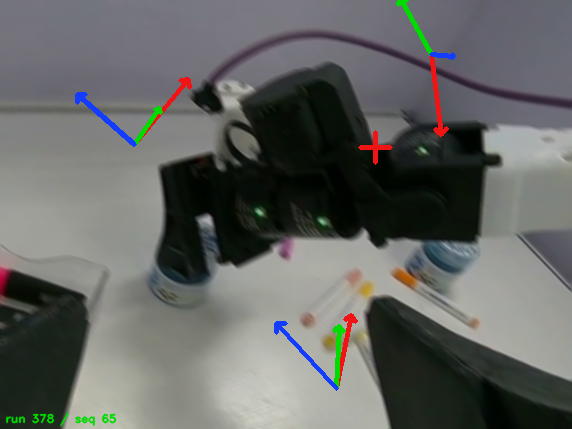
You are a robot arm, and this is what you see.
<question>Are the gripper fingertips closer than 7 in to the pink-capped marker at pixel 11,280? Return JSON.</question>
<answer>{"estimate": false}</answer>
